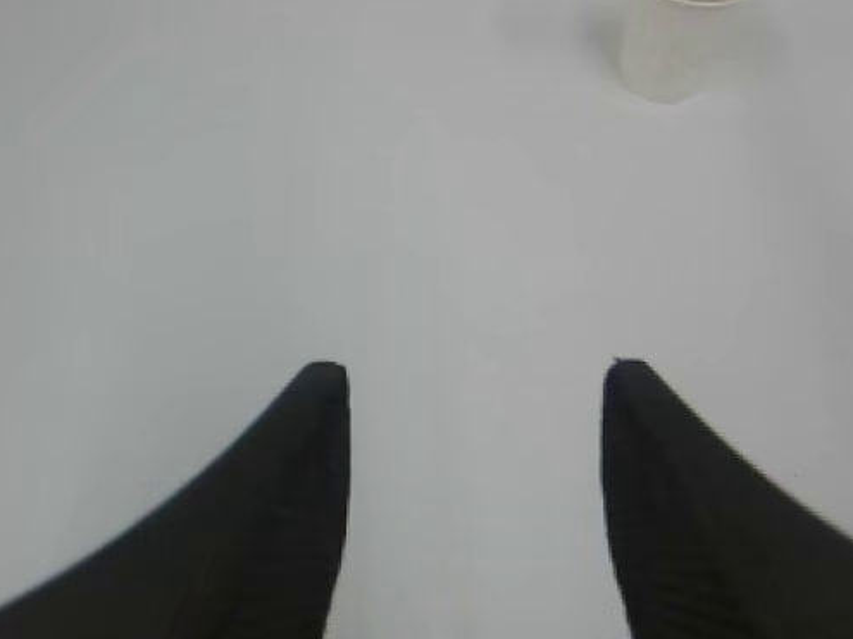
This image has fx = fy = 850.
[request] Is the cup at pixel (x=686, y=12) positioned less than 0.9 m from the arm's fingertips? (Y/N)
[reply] Y.
